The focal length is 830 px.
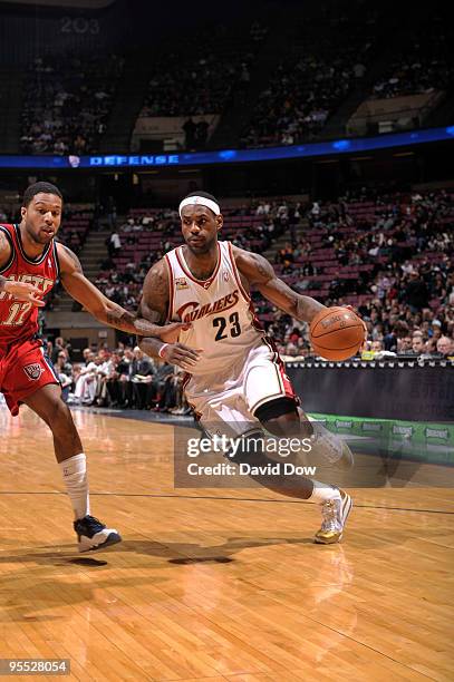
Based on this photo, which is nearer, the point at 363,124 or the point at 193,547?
the point at 193,547

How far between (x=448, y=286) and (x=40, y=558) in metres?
13.7

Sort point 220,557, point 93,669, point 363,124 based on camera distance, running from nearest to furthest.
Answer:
point 93,669 → point 220,557 → point 363,124

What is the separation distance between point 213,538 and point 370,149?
895 inches

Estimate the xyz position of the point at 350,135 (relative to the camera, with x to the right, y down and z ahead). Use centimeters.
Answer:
(388, -645, 2611)

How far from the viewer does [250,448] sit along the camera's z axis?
14.4 feet

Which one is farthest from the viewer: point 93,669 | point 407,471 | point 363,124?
point 363,124

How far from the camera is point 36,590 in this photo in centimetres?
354

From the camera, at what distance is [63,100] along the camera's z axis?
32625mm

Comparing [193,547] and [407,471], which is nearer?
[193,547]

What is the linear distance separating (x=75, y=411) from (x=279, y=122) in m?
15.8

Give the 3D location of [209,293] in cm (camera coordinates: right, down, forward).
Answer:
(-10, -26, 454)

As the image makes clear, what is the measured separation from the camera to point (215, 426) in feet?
15.0

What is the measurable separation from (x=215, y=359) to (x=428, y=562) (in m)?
1.53

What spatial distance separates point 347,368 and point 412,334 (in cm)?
308

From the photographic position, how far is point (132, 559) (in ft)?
13.6

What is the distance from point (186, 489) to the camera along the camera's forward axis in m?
6.60

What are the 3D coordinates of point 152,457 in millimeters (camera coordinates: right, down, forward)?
(-790, 1233, 8812)

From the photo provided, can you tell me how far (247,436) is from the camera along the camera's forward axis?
4453 millimetres

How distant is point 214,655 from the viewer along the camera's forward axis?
2.64 meters

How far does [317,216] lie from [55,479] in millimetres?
20374

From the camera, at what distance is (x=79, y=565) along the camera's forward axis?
4.04 metres
